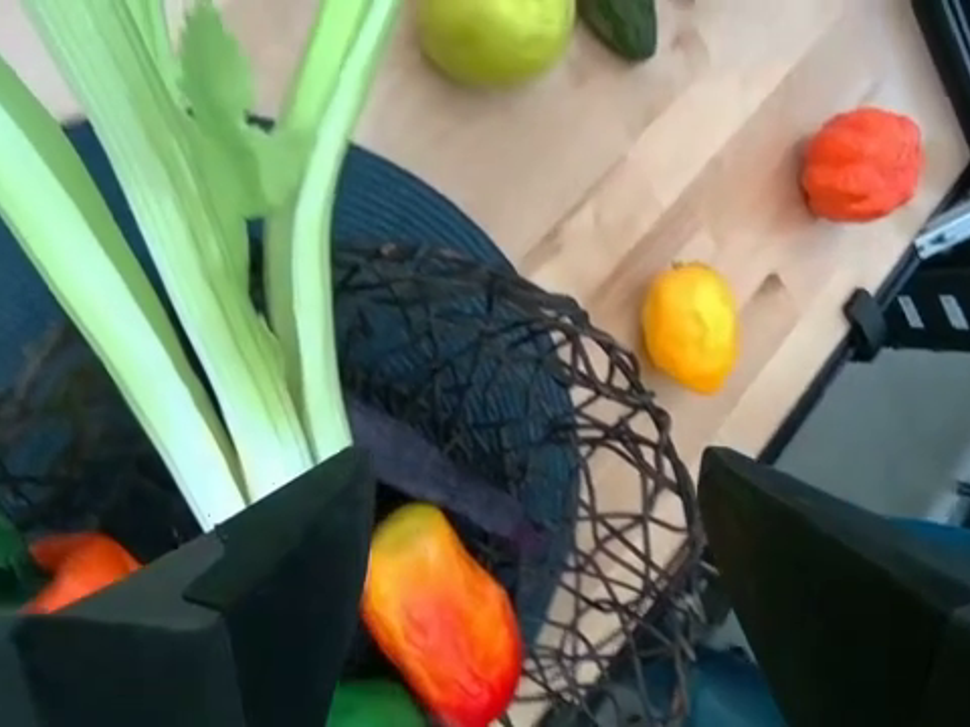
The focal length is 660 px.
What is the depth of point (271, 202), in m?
0.168
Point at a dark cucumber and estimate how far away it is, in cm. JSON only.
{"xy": [633, 37], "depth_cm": 37.5}
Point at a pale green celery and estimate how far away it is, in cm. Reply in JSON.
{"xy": [89, 31], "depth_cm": 11.7}
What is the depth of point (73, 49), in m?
0.117
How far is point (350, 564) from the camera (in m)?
0.093
